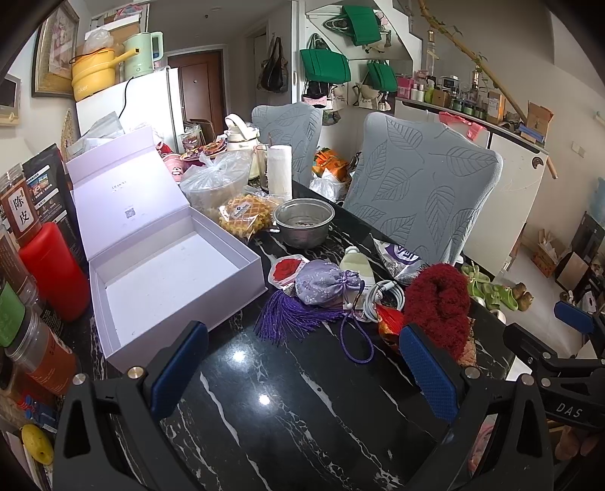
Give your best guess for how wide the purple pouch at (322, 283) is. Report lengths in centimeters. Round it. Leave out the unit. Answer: 5
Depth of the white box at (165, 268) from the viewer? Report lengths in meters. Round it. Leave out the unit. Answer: 0.34
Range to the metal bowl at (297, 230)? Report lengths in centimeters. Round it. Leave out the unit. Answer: 34
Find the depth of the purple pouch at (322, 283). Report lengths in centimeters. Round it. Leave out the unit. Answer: 27
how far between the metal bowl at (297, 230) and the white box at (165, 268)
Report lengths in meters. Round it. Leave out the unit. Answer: 0.23
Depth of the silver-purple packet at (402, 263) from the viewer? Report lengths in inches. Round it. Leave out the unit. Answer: 12
